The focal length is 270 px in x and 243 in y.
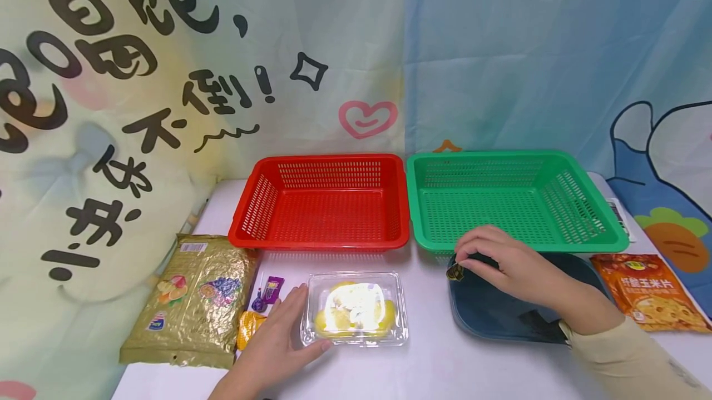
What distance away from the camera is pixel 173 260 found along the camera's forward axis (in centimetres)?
57.9

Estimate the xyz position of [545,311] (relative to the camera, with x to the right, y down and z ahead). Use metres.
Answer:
(0.275, 0.170, 0.379)

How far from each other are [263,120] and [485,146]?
49.7 centimetres

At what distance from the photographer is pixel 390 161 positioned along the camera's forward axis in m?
0.62

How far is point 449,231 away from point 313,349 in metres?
0.38

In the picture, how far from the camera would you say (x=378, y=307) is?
0.48m

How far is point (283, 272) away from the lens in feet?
1.89

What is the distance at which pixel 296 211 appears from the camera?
67.4cm

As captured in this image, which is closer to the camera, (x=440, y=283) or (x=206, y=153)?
(x=440, y=283)

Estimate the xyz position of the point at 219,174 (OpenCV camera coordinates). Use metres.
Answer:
(-0.346, -0.080, 0.746)

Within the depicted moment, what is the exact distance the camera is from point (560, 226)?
1.859ft

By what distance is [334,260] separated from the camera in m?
0.59

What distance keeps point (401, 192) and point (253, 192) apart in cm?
32.1

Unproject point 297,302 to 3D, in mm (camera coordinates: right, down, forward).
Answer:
(-82, 191, 461)

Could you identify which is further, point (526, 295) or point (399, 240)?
point (399, 240)

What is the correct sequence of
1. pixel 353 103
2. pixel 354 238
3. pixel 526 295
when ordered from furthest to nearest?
pixel 354 238
pixel 353 103
pixel 526 295

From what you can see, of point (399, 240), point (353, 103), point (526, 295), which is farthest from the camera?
point (353, 103)

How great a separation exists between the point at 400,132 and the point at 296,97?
23.3cm

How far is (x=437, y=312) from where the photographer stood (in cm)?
49.3

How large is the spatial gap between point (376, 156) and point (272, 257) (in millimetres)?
344

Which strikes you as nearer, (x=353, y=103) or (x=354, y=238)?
(x=353, y=103)

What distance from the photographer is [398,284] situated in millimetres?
479

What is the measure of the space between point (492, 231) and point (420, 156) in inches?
11.19
